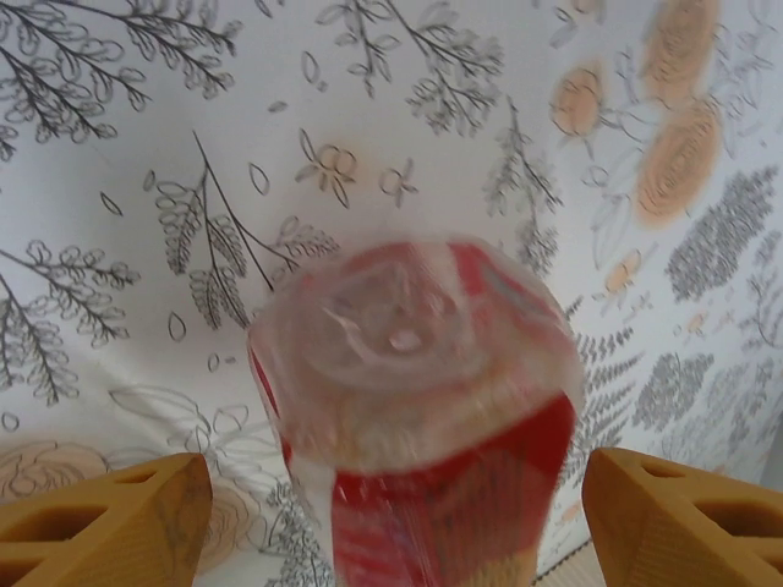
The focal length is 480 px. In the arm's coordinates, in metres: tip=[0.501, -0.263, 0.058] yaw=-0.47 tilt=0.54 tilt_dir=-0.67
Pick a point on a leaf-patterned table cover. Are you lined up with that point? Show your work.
Leaf-patterned table cover: at (197, 147)
Spot straight below the gripper: (396, 472)
Offset right in the picture ≈ -0.017 m
Offset up in the picture ≈ 0.055 m
Picture right, in the arm's axes = (cos(yaw), sin(yaw)) = (cos(-0.47), sin(-0.47)) = (0.892, -0.453)
Picture up, in the arm's axes = (-sin(yaw), cos(yaw)) = (0.453, 0.892)
Move = offset right * picture right + offset up * picture up = -0.017 * (0.892, -0.453) + 0.055 * (0.453, 0.892) = (0.010, 0.057) m
New position = tip + move = (0.501, -0.263) + (0.010, 0.057) = (0.511, -0.206) m
Length of the move = sqrt(0.010^2 + 0.057^2) = 0.058 m
Lined up (within 0.02 m)? 0.058 >= 0.02, so no
